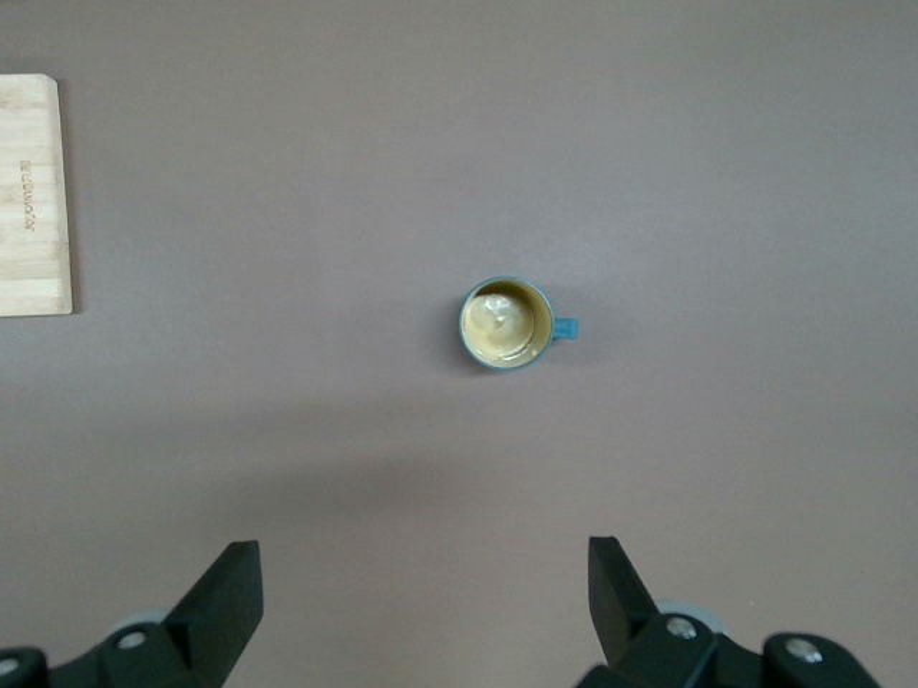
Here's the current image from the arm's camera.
How far forward must the end effector still travel before its fingertips draw even with the cup?
Options: 277 mm | 128 mm | 408 mm | 188 mm
Answer: 408 mm
Lateral shift needed to align the end effector with the cup?
Options: left 61 mm | right 61 mm
Answer: right 61 mm
